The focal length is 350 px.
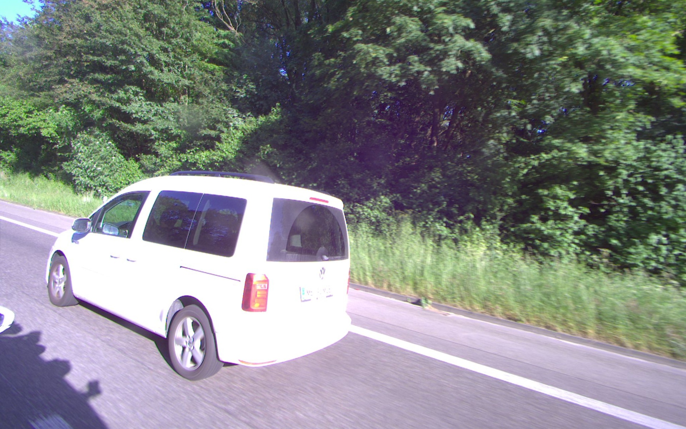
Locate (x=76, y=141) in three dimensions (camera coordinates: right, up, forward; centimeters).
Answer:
(-1644, 487, 2168)

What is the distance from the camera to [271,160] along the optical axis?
45.7 ft

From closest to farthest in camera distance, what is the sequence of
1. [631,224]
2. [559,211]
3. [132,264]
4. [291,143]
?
[132,264], [631,224], [559,211], [291,143]

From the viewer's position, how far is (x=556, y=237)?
984 centimetres

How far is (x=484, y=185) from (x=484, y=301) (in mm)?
4739

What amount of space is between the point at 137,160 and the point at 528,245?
82.2 feet

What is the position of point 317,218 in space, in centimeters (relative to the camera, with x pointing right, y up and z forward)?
(-20, 3, 256)

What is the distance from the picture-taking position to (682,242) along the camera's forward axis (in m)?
8.38

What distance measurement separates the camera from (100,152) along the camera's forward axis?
2163cm

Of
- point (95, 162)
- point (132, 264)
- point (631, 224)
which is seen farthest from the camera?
point (95, 162)

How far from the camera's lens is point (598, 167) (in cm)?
950

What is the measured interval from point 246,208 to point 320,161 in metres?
12.1

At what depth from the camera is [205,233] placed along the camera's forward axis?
10.5 ft

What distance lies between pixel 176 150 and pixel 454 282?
59.2ft

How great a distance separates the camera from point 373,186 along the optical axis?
43.1 feet

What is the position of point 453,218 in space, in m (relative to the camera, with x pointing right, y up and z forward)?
(3.75, 0.19, 12.14)

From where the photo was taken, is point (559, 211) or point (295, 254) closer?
point (295, 254)

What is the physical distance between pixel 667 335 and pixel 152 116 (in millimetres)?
23050

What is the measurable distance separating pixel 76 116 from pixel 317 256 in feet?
83.5

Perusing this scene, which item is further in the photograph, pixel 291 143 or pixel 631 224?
pixel 291 143

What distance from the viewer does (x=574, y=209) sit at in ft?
31.7

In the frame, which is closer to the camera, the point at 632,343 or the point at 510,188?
the point at 632,343

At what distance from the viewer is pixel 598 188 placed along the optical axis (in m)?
9.88
